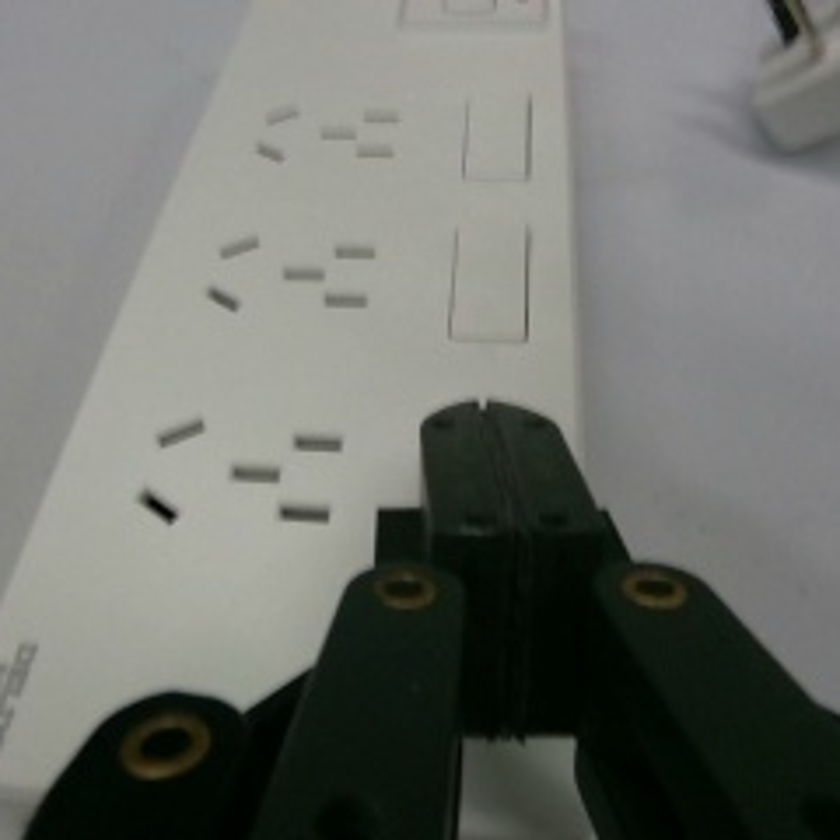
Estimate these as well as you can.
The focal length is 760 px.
Prompt: Is the switch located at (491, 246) too wide to fit between gripper fingers that open to 3.1 centimeters?
Response: No.

Prompt: left or right: which way does the switch go to reach the power strip?
Response: left

